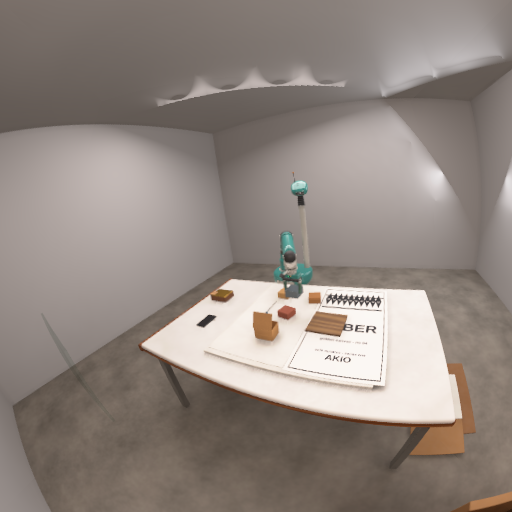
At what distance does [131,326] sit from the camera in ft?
9.730

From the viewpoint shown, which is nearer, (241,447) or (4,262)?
(241,447)

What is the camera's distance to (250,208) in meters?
4.660

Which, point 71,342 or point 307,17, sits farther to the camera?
point 71,342

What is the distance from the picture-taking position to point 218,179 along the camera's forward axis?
4754mm

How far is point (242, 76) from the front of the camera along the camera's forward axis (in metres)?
2.068

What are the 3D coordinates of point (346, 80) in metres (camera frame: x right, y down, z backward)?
(1.198, -2.323, -2.231)

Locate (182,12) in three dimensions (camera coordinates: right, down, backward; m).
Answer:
(-0.498, -1.651, -0.849)

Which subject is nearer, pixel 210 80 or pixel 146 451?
pixel 146 451

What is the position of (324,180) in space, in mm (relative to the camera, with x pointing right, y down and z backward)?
(1213, -1337, -3775)

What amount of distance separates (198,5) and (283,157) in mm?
3291

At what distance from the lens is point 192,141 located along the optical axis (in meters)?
3.970

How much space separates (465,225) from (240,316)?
401.2 cm

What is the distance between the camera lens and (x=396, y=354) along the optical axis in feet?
3.161

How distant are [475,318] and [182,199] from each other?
4840 mm

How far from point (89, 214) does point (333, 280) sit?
378.2cm

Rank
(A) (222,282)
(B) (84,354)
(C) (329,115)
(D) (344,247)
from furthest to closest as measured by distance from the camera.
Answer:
(A) (222,282)
(D) (344,247)
(C) (329,115)
(B) (84,354)

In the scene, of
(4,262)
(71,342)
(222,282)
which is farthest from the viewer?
(222,282)

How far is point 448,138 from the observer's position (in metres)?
2.448

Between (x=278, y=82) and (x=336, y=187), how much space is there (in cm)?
205.7

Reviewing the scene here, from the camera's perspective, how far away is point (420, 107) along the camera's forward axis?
2.503 metres

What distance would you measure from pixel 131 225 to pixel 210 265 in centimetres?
196.4

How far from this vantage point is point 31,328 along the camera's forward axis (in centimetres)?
163.3
